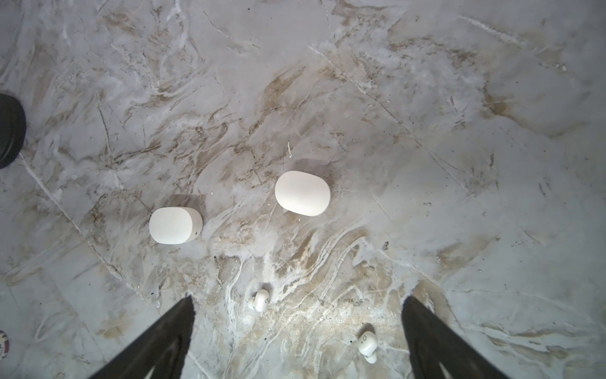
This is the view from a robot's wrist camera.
Tell me the distance from the viewpoint to the tiny white earbud at (262, 297).
Answer:
Estimated at 9.2 inches.
What does the white charging case at (175, 223) measure lengthwise?
Answer:
Around 2.5 inches long.
Would the white charging case at (175, 223) go between two walls 0.7 inches apart?
Answer:
No
